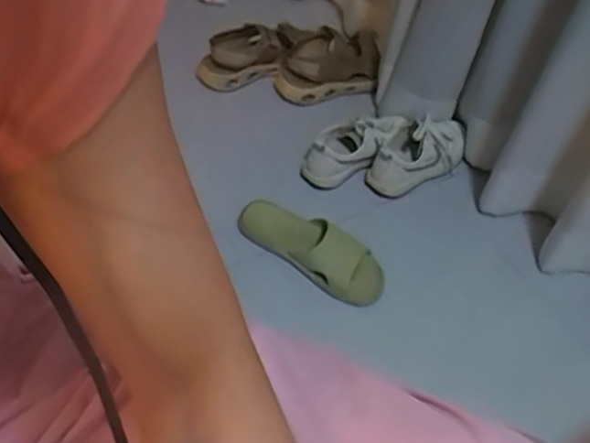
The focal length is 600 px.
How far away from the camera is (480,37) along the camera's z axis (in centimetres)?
77.3

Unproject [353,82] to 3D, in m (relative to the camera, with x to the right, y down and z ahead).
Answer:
(0.106, -0.251, 1.092)

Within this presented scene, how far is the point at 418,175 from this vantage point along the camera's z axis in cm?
97.4

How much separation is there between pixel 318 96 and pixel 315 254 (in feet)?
1.17

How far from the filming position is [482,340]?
3.415 ft

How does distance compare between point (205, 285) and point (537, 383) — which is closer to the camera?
point (205, 285)

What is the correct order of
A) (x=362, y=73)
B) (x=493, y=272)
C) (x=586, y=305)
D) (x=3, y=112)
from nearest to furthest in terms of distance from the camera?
(x=3, y=112), (x=586, y=305), (x=493, y=272), (x=362, y=73)

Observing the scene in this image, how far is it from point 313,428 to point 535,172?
0.67 meters

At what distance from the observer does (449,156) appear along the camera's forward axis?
0.98 m

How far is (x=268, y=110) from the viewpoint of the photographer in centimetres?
115.8

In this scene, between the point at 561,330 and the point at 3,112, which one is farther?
the point at 561,330

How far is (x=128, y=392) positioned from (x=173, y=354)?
25 mm

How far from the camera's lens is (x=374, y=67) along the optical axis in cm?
109.2

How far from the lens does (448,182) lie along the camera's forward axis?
1.00m

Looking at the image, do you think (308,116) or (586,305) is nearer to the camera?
(586,305)

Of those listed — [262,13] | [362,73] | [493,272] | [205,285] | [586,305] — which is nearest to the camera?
[205,285]

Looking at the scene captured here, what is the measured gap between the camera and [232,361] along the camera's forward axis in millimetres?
300

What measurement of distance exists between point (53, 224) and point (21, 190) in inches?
0.63

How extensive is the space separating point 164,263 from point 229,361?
72 millimetres

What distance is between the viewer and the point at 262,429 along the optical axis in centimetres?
30.0

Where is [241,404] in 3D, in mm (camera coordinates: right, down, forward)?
(-27, 90, 298)

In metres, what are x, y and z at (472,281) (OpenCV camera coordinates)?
(0.296, 0.100, 1.008)

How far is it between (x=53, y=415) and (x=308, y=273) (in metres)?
0.58
